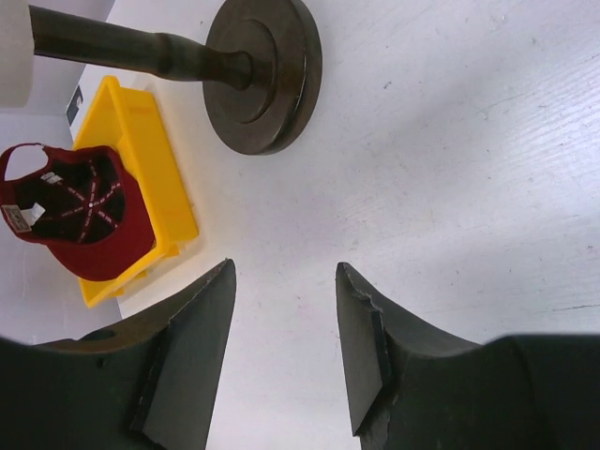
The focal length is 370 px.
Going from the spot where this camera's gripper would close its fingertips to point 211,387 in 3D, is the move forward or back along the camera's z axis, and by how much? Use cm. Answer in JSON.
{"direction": "back", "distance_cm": 3.5}

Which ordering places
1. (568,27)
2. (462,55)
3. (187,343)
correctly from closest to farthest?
(187,343)
(568,27)
(462,55)

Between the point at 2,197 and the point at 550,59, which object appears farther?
the point at 2,197

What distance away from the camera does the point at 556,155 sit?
21.4 centimetres

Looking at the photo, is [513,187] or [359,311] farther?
[513,187]

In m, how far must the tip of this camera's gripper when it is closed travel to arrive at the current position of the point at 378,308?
0.059

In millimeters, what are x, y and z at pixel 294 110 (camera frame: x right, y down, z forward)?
(-5, -105, 320)

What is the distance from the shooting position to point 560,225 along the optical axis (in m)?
0.217

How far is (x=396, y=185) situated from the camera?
11.27 inches

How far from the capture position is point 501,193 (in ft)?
0.777

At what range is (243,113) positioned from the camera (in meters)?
0.357

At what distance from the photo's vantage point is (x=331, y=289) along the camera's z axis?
13.72 inches

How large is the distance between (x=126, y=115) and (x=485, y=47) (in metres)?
0.413

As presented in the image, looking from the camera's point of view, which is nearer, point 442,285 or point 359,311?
point 359,311

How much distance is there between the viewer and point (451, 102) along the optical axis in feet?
0.816

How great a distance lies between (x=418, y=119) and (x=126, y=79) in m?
0.494

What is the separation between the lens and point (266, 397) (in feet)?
1.468

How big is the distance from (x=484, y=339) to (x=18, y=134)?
908mm

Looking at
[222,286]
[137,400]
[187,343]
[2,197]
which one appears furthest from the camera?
[2,197]

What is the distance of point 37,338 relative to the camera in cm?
67.7

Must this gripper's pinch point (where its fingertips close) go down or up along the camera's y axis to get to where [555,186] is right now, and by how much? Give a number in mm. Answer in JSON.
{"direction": "up", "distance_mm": 43}

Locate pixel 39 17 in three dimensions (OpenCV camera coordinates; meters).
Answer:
(-0.150, -0.123, 0.210)

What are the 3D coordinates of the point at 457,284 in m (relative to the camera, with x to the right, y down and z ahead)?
(0.114, 0.039, 0.265)

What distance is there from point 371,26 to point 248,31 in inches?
4.65

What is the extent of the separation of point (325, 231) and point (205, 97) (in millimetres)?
201

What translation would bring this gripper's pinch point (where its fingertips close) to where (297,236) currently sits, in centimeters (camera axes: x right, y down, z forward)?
(0.4, -1.0, 21.9)

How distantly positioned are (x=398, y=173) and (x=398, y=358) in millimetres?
237
